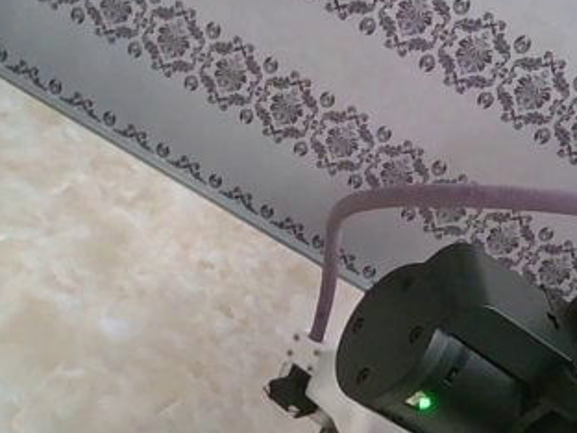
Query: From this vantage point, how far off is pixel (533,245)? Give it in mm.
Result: 673 millimetres
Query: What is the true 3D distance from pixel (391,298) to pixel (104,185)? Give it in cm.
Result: 37.8 centimetres
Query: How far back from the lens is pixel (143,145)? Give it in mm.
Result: 752 millimetres
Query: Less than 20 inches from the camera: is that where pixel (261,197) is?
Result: no
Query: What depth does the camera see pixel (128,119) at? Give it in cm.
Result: 74.6 centimetres
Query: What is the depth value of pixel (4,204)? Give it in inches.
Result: 21.0 inches
